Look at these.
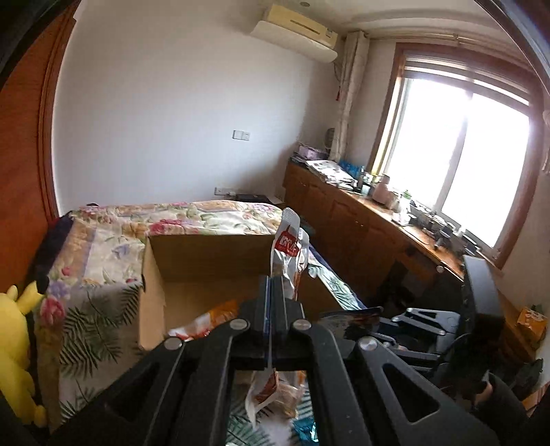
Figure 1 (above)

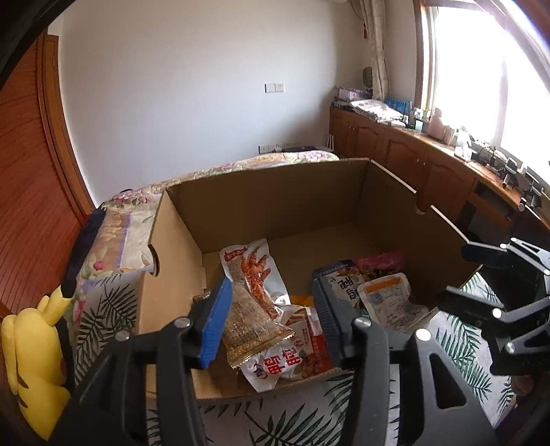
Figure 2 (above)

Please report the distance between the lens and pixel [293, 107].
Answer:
176.1 cm
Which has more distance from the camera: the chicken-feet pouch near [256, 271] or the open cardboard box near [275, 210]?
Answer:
the open cardboard box
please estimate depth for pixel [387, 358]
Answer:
5.2 cm
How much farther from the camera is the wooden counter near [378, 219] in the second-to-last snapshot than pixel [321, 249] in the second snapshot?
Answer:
101.1 cm
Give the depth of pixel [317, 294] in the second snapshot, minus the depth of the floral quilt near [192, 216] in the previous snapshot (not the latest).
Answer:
-106.1 cm
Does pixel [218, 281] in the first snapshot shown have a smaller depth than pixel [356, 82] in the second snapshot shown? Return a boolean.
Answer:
true
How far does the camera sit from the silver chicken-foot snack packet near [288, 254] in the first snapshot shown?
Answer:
14.2 cm
